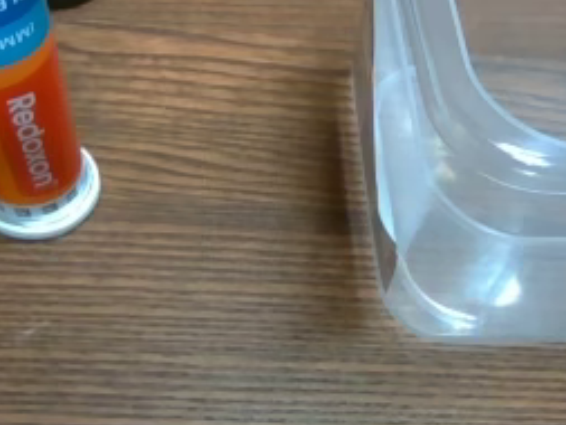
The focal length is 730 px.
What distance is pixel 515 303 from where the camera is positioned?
0.177 meters

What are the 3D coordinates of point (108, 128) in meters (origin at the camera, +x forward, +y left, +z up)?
(0.235, 0.054, 0.026)

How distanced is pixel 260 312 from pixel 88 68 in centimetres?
10.4

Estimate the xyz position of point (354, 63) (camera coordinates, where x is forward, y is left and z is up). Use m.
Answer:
(0.260, -0.026, 0.053)

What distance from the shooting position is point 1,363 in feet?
0.630

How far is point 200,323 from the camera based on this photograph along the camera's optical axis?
202 millimetres

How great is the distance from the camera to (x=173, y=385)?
0.192 m

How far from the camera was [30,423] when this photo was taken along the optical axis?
0.184 meters

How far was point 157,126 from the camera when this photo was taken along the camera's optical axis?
0.238 metres

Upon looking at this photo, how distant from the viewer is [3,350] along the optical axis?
194mm

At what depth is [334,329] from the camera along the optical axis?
20.4 centimetres

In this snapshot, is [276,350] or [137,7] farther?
[137,7]

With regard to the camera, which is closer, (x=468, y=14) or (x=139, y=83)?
(x=139, y=83)

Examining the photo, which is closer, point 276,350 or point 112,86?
point 276,350

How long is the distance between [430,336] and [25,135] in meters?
0.119

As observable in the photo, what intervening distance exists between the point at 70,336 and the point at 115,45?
0.107 m

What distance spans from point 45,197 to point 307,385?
8.7 cm

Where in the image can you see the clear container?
(526, 215)
